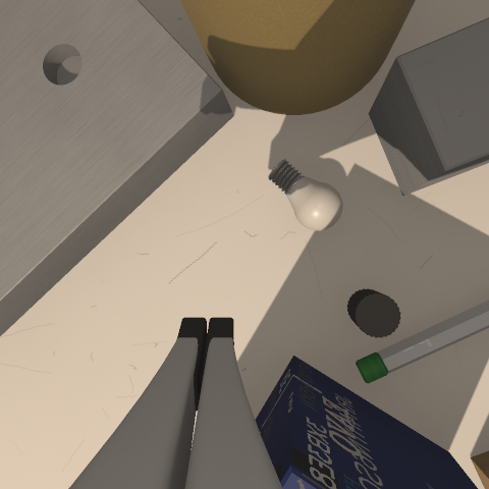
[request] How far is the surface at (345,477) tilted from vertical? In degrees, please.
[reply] 0
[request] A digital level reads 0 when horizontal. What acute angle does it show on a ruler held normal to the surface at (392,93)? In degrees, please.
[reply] 0
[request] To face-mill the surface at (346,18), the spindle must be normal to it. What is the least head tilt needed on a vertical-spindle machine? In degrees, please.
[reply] 89
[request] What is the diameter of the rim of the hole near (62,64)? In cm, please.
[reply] 2
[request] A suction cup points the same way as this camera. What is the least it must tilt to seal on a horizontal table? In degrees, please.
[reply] 8
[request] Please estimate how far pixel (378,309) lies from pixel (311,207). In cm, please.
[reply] 5
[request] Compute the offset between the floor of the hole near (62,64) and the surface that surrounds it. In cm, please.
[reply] 1
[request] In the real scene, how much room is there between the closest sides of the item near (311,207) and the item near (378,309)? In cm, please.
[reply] 3
